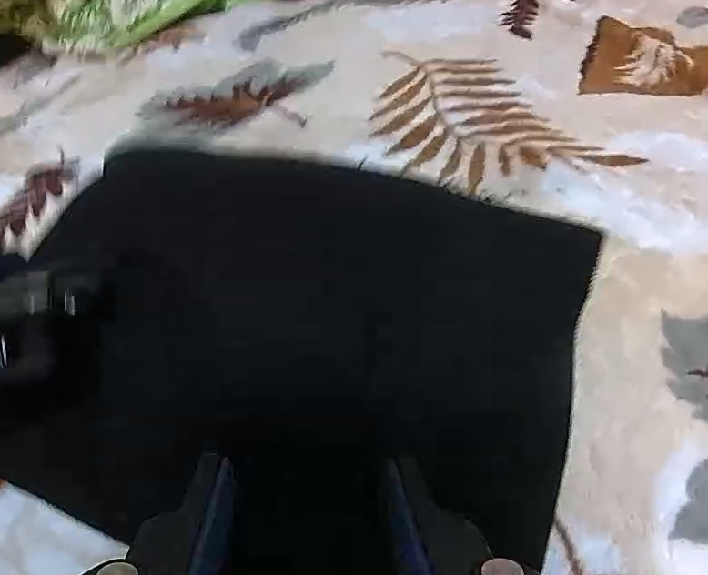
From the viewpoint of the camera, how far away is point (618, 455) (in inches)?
6.27

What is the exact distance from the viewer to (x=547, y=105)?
1.024 feet

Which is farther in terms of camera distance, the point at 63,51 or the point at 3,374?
the point at 63,51

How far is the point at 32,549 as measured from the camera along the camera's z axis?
0.525 feet

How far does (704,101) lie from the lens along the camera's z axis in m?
0.295

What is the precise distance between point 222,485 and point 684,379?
0.160 meters

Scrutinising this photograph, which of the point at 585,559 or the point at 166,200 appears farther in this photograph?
the point at 166,200

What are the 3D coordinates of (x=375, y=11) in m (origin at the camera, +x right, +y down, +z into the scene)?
(0.022, -0.240, 0.447)

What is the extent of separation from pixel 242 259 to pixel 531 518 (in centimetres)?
12.7

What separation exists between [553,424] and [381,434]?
0.172 feet

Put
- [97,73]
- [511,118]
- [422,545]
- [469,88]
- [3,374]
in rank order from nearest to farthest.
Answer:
[422,545] < [3,374] < [511,118] < [469,88] < [97,73]

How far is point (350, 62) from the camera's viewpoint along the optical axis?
0.390 metres

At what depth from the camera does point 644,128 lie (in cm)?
28.5

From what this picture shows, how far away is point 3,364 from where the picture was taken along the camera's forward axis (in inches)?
4.86

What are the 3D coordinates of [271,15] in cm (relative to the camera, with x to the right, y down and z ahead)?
(-7.3, -26.1, 48.8)

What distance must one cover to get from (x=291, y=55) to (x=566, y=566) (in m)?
0.398

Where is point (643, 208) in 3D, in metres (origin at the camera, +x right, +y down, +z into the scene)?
(0.136, -0.038, 0.236)

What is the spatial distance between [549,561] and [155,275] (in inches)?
6.43

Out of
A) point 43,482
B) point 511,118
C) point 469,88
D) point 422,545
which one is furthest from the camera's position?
point 469,88

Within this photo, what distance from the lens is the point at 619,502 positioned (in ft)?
0.484

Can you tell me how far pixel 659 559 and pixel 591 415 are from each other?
0.178 feet

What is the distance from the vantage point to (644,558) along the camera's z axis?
13.3 cm
